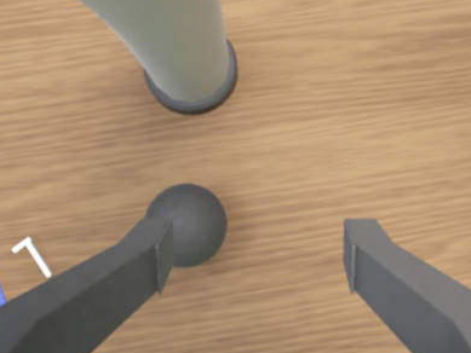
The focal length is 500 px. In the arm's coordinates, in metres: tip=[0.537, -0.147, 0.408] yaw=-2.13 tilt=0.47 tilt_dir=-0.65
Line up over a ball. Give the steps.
Ball: at (191, 221)
Spot straight below the gripper: (257, 245)
Gap right in the picture ≈ -0.052 m
Gap up in the picture ≈ 0.018 m
Picture right, in the arm's axes = (cos(yaw), sin(yaw)) = (cos(-2.13), sin(-2.13)) = (-0.531, -0.848)
Picture up, in the arm's axes = (-sin(yaw), cos(yaw)) = (0.848, -0.531)
Move = gap right × picture right + gap up × picture up = -0.052 × (-0.531, -0.848) + 0.018 × (0.848, -0.531) = (0.043, 0.035) m
New position = tip + move = (0.537, -0.147) + (0.043, 0.035) = (0.580, -0.112) m
Length of the move = √(0.043² + 0.035²) = 0.055 m
Already lined up (within 0.02 m)? 0.055 ≥ 0.02, so no
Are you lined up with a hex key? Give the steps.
Hex key: at (34, 254)
Spot straight below the gripper: (257, 245)
Gap right in the picture ≈ -0.198 m
Gap up in the picture ≈ -0.008 m
Picture right, in the arm's axes = (cos(yaw), sin(yaw)) = (cos(-2.13), sin(-2.13)) = (-0.531, -0.848)
Picture up, in the arm's axes = (-sin(yaw), cos(yaw)) = (0.848, -0.531)
Move = gap right × picture right + gap up × picture up = -0.198 × (-0.531, -0.848) + (-0.008) × (0.848, -0.531) = (0.098, 0.172) m
New position = tip + move = (0.537, -0.147) + (0.098, 0.172) = (0.635, 0.025) m
Length of the move = √(0.098² + 0.172²) = 0.198 m
Lined up (within 0.02 m)? 0.198 ≥ 0.02, so no
